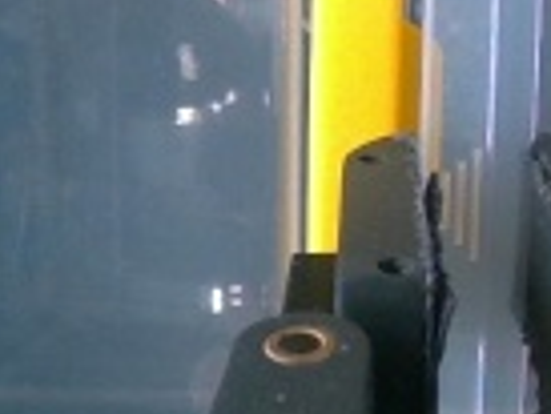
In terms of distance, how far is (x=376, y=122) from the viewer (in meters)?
0.09

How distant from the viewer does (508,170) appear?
0.09 m

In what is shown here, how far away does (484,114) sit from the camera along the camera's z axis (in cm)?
8.5

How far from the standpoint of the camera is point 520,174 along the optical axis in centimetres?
8.5
